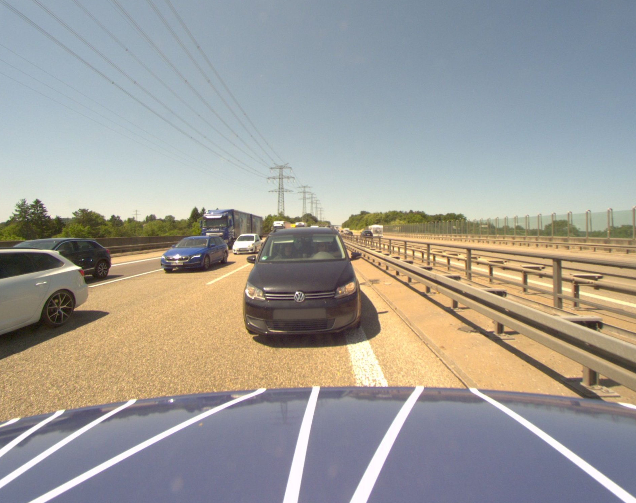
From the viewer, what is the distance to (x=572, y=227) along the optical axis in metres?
29.1

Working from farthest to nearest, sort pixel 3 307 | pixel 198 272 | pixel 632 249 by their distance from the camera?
pixel 632 249, pixel 198 272, pixel 3 307

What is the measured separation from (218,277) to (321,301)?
8480 millimetres

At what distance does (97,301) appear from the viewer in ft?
26.5

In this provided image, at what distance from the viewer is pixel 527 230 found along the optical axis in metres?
35.1

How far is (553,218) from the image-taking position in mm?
31157

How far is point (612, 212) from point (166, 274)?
32963 mm

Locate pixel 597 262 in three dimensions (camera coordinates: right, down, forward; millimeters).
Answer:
(15917, 602, 17667)

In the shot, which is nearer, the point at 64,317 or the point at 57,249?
the point at 64,317

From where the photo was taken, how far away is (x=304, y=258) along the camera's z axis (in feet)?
23.3

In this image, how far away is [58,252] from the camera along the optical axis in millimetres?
9821

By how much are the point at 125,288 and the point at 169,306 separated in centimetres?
375

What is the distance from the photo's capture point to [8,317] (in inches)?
176

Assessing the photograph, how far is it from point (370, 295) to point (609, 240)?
28.5m

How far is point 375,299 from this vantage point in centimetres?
744

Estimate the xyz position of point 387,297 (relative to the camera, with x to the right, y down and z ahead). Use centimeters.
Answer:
(161, 106, 723)

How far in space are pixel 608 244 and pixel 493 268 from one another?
25.9 meters

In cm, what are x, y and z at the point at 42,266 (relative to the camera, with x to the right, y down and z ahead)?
(-479, 25, 531)

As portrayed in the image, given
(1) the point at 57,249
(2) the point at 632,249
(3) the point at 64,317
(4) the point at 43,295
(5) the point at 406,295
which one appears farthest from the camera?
(2) the point at 632,249

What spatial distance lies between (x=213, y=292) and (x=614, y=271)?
1673 centimetres

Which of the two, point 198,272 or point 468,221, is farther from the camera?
point 468,221

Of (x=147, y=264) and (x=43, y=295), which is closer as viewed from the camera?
(x=43, y=295)

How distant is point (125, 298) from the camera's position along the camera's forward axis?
834 centimetres
